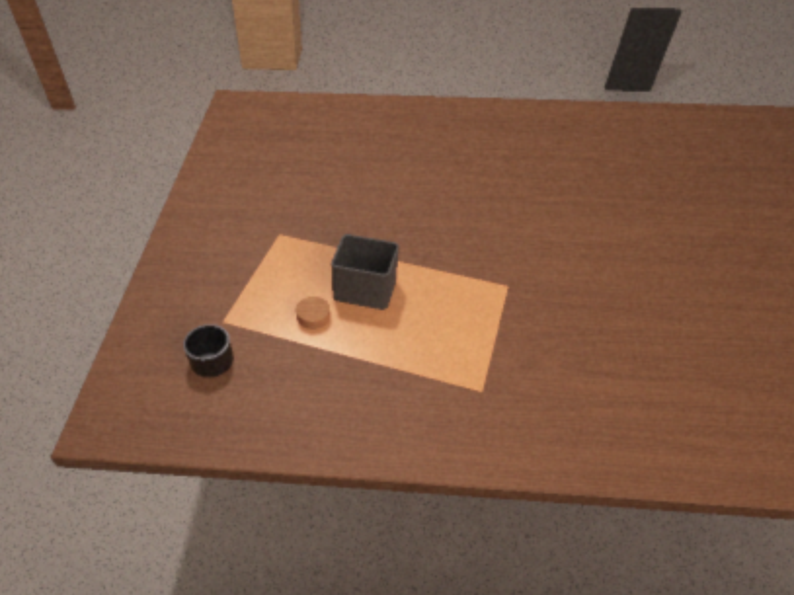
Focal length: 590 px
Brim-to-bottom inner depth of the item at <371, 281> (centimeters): 7 cm
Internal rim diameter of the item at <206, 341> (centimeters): 6 cm
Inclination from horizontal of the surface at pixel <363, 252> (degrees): 90°
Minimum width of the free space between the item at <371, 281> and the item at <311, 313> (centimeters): 2 cm
